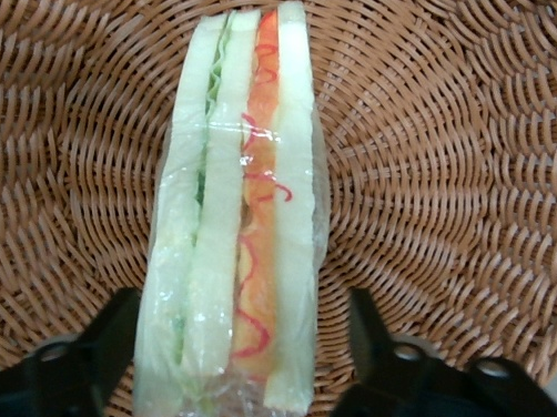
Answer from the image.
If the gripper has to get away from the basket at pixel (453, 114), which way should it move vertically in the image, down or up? down
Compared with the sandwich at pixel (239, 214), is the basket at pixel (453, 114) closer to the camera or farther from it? farther
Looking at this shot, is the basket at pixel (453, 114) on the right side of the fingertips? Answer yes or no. yes
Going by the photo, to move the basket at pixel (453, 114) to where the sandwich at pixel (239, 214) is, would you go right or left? left
